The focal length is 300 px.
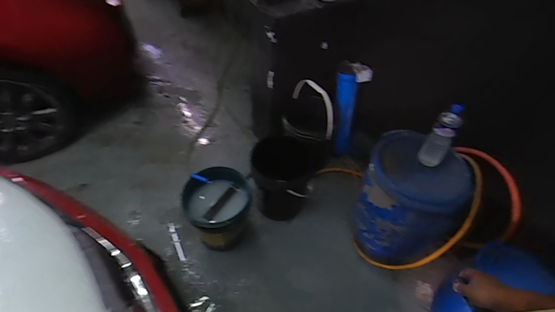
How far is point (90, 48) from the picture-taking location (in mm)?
1952

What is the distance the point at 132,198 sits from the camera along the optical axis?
5.924 feet

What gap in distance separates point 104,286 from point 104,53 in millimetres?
1776

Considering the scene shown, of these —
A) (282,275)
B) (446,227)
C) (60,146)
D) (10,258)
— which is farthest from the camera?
(60,146)

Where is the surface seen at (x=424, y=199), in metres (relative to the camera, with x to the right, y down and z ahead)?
(0.538, 0.160, 1.098)

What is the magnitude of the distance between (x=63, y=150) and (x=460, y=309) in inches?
91.43

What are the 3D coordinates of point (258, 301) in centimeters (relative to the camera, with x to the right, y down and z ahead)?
(-8.7, 68.1, 140.8)

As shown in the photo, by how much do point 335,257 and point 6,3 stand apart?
2.19 meters

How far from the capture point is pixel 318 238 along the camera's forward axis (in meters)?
1.56

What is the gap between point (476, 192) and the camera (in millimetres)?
1166

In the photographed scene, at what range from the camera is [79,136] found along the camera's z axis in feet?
6.76

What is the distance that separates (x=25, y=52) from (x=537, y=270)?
2.67 meters

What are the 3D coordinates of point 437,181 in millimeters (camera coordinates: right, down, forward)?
(614, 100, 1157)

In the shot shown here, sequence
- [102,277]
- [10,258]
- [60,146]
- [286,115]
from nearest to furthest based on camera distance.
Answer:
[102,277] < [10,258] < [286,115] < [60,146]

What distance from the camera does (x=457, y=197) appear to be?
1138 millimetres

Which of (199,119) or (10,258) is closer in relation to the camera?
(10,258)

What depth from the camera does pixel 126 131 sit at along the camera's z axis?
2.04 meters

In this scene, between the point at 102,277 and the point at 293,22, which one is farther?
the point at 293,22

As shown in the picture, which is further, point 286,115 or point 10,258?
point 286,115

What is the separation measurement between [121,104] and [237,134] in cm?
85.9

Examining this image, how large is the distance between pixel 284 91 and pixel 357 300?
3.746 feet

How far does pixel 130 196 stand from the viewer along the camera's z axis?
5.970ft

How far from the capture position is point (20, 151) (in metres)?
1.85
